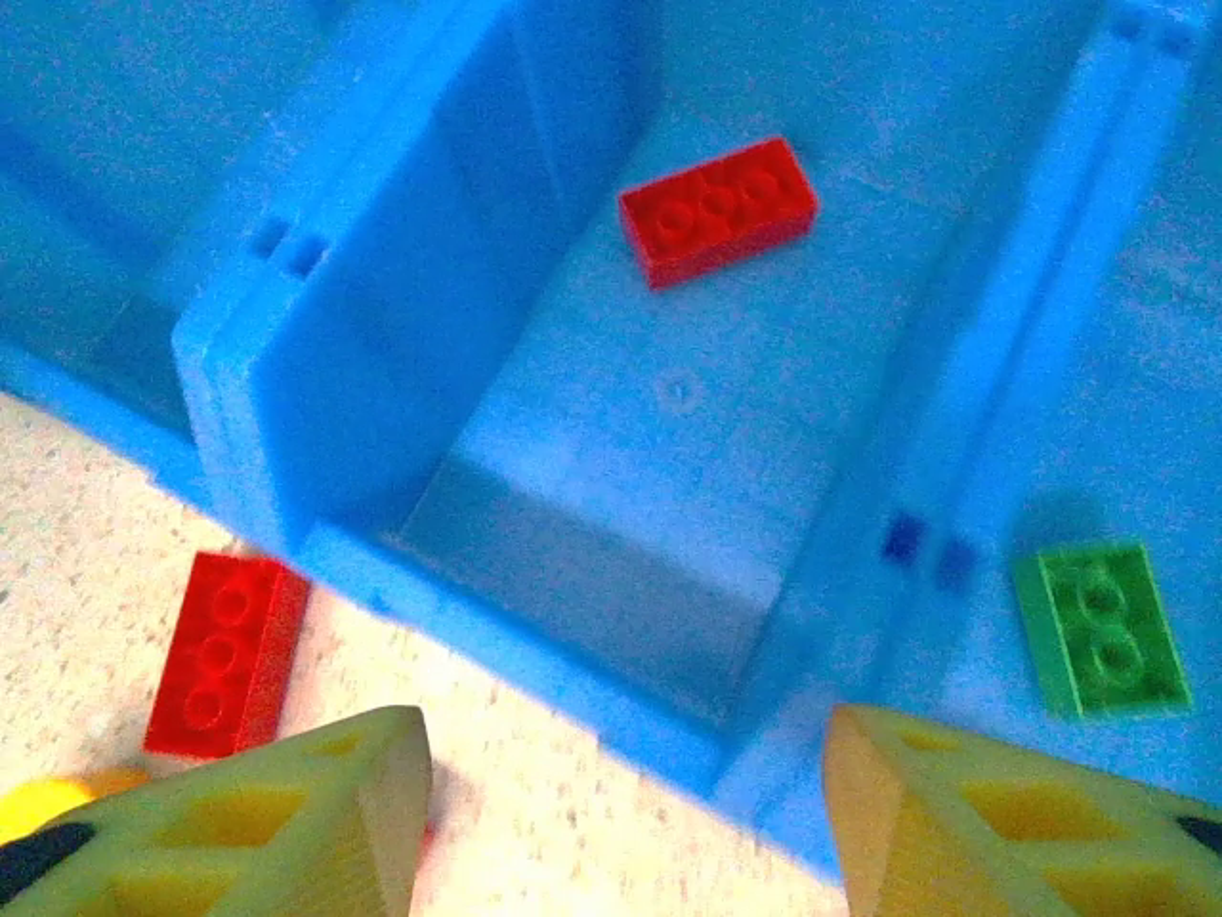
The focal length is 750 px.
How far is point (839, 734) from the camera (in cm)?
8.7
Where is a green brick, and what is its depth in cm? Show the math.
Location: (1100, 640)
Edges: (1078, 549), (1120, 711)
Apparent span = sqrt((1120 - 1078)**2 + (711 - 549)**2) = 167 px
Actual span ~ 4.7 cm
Depth = focal length * actual span / apparent span = 750 * 4.7 / 167 = 21.1 cm
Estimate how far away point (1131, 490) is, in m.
0.246
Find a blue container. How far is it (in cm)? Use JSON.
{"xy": [319, 272], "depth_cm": 16.9}
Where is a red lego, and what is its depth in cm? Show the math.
Location: (715, 214)
Edges: (633, 244), (806, 180)
Apparent span = sqrt((806 - 633)**2 + (244 - 180)**2) = 184 px
Actual span ~ 6.7 cm
Depth = focal length * actual span / apparent span = 750 * 6.7 / 184 = 27.3 cm
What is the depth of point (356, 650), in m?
0.255
